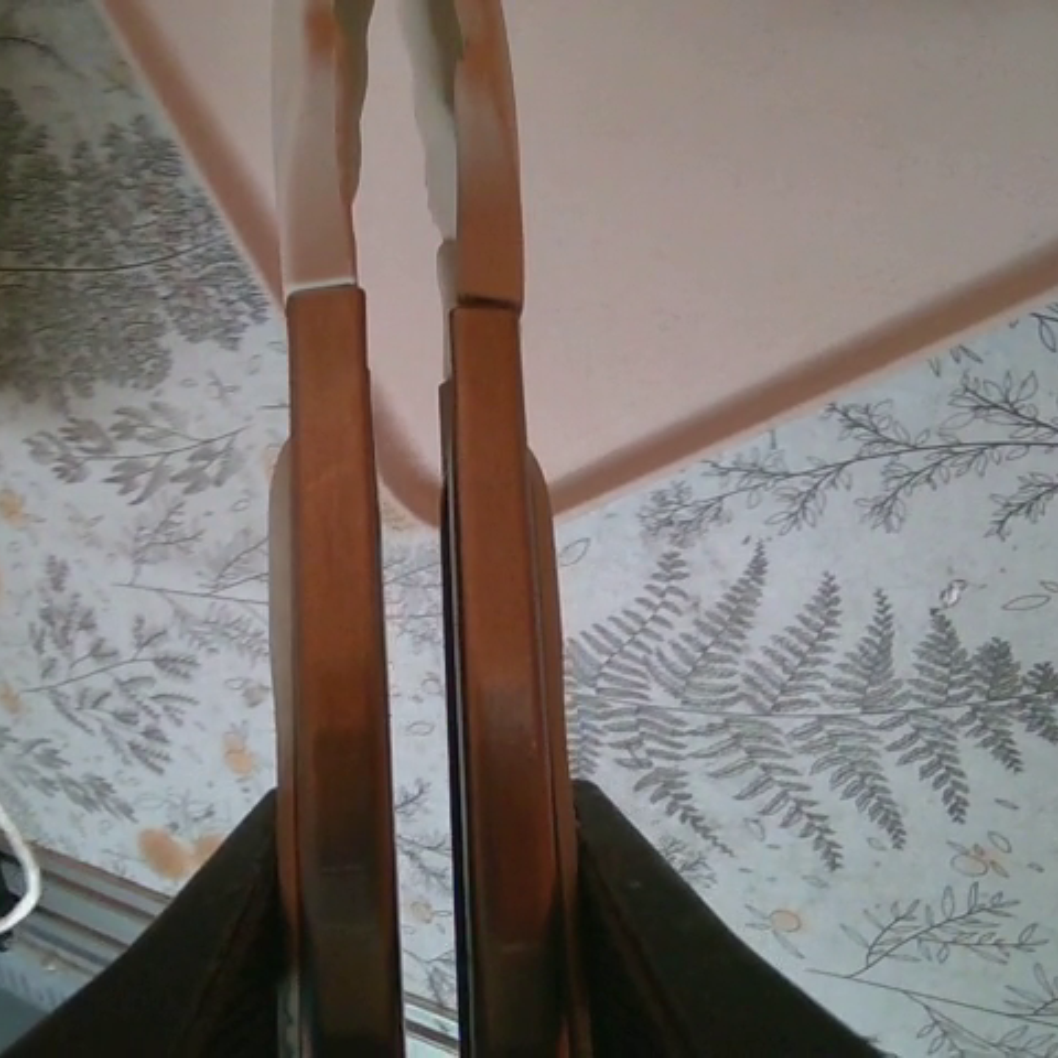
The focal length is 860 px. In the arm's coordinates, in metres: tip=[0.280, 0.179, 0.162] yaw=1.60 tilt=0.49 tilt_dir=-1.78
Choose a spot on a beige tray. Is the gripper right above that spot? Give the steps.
Beige tray: at (785, 197)
Spot straight below the gripper: (695, 472)
Error right in the picture ~ 0.015 m
Error up in the picture ~ 0.066 m
Picture right, in the arm's axes = (cos(yaw), sin(yaw)) = (cos(1.60), sin(1.60)) = (-0.029, 1.000)
Picture up, in the arm's axes = (-sin(yaw), cos(yaw)) = (-1.000, -0.029)
Move = error right * picture right + error up * picture up = 0.015 * (-0.029, 1.000) + 0.066 * (-1.000, -0.029) = (-0.066, 0.013) m
Goal = tip + move = (0.280, 0.179) + (-0.066, 0.013) = (0.214, 0.192) m
Length of the move = sqrt((-0.066)**2 + 0.013**2) = 0.067 m
Lined up (within 0.02 m)? 0.067 >= 0.02, so no
